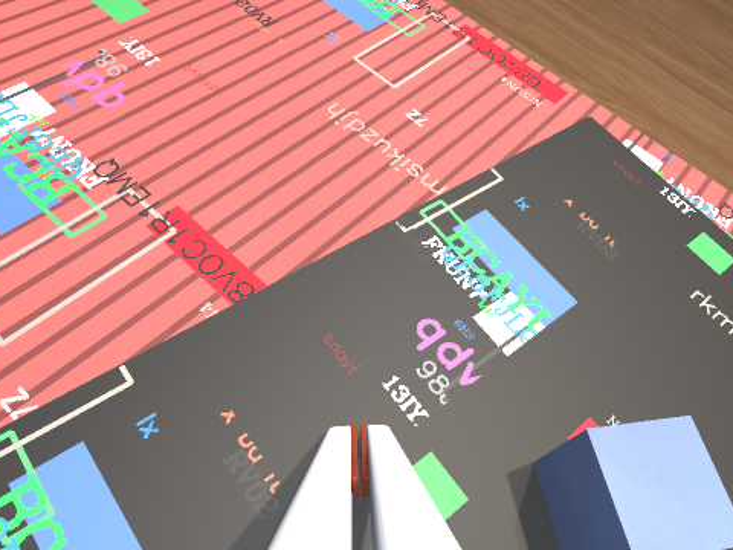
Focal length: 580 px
The camera's distance to the block seen at (639, 489) comes out to 119 millimetres.
The camera is separated from the book seen at (458, 375) by 155 millimetres.
The block seen at (639, 489) and the book seen at (458, 375) sit about 51 millimetres from each other.
